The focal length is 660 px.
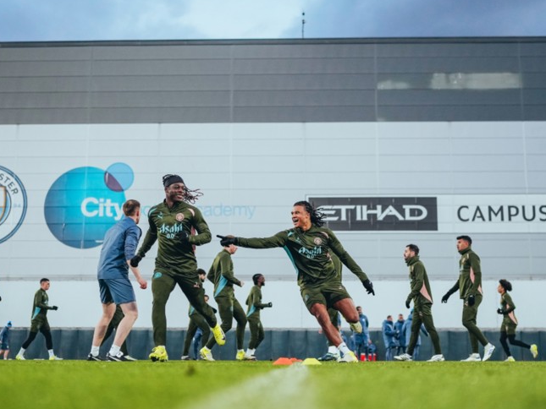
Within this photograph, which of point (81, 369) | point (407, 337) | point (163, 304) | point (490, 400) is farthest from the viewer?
point (407, 337)

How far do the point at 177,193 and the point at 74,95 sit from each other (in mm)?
17076

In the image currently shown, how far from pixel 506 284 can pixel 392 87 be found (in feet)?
35.6

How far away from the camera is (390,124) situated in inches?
916

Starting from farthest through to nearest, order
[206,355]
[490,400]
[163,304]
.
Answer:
[206,355], [163,304], [490,400]

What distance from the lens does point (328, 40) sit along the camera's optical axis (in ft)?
79.2

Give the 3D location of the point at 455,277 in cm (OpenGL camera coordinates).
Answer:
(605, -242, -2165)

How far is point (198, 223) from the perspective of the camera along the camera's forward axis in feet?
29.0

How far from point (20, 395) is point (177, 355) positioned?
18.0 meters

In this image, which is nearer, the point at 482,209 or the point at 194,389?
the point at 194,389

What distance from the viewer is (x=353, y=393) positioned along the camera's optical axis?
2.77 m

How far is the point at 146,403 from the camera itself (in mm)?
2427

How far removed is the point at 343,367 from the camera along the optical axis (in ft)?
20.8

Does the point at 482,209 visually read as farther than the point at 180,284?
Yes

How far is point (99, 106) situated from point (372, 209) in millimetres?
10451

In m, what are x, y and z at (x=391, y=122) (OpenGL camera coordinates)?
(4.20, 2.93, -23.30)

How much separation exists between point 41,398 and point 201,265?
20.1 m

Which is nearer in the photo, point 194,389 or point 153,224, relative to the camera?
point 194,389

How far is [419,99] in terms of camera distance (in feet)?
77.0

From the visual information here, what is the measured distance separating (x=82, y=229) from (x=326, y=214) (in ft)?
27.5

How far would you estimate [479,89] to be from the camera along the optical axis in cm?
2348

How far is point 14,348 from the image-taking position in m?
21.1

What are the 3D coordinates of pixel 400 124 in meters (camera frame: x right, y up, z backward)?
(4.53, 2.83, -23.27)
